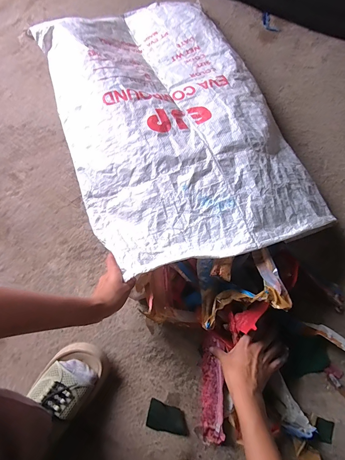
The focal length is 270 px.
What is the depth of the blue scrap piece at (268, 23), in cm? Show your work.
Edge pixels: (263, 12), (274, 32)
Physical size ≈ 7.0 cm
Size in pixels = √((274 − 263)² + (32 − 12)²) = 23 px
Depth = focal length × physical size / size in pixels = 270 × 7.0 / 23 = 82.2 cm
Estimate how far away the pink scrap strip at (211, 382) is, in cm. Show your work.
Edge pixels: (212, 333), (213, 444)
Physical size ≈ 20.4 cm
Size in pixels = √((213 − 212)² + (444 − 333)²) = 111 px
Depth = focal length × physical size / size in pixels = 270 × 20.4 / 111 = 49.6 cm
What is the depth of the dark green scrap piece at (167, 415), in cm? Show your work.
Edge pixels: (146, 421), (189, 431)
Physical size ≈ 7.9 cm
Size in pixels = √((189 − 146)² + (431 − 421)²) = 44 px
Depth = focal length × physical size / size in pixels = 270 × 7.9 / 44 = 48.5 cm
